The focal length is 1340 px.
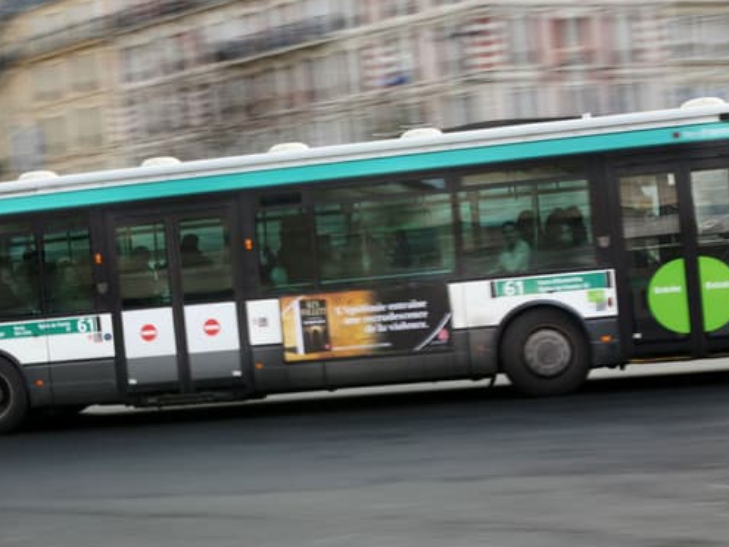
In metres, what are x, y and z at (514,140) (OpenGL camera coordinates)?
(1.61, 1.43, -14.55)

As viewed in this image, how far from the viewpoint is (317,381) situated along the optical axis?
14.6 metres

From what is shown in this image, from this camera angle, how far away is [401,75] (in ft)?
159

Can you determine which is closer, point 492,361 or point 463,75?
point 492,361

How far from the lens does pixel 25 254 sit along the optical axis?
1517 centimetres

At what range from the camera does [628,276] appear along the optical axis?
46.8ft

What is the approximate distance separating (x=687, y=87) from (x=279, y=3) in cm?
1590

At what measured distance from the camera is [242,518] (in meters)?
8.80

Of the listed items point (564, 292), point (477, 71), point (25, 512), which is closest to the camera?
point (25, 512)

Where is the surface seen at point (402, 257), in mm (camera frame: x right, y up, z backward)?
(413, 175, -14590)

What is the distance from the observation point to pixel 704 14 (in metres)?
49.0

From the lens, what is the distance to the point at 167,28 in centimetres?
5656

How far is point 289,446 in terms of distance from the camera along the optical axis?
40.1 ft

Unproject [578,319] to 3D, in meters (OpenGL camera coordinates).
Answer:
(2.25, -0.48, -14.28)

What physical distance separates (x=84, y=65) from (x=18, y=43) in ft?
16.6

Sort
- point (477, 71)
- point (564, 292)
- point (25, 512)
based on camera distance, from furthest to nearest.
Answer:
point (477, 71), point (564, 292), point (25, 512)

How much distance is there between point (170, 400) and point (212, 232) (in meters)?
1.92

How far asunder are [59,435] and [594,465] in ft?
23.7

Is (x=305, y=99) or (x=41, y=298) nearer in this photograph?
(x=41, y=298)

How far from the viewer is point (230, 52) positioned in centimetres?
5385

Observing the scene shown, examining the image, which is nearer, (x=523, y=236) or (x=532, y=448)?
(x=532, y=448)

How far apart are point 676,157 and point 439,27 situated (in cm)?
3324

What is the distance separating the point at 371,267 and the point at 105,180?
3.22 meters
